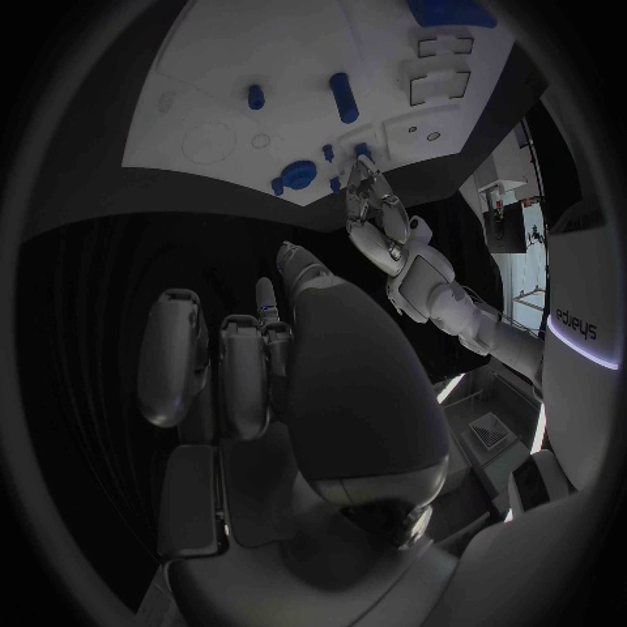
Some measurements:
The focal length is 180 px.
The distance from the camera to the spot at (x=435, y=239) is 41.7 inches.
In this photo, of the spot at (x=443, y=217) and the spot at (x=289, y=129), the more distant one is the spot at (x=443, y=217).
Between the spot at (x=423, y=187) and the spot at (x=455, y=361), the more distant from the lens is the spot at (x=455, y=361).
